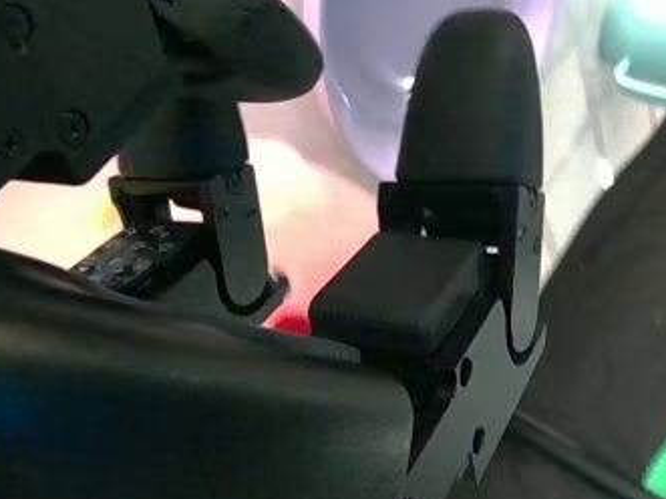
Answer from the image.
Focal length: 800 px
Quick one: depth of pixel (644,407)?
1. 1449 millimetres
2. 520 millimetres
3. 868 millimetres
3. 868 millimetres

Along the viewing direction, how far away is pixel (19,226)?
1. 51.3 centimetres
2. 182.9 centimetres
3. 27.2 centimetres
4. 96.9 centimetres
3. 27.2 centimetres

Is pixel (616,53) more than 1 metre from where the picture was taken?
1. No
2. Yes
1. No

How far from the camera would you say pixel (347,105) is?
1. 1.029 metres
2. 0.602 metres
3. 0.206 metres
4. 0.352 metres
4. 0.352 metres

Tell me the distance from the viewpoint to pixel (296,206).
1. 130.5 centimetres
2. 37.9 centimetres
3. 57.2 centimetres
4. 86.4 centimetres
2. 37.9 centimetres

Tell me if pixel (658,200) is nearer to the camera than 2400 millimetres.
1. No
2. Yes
2. Yes

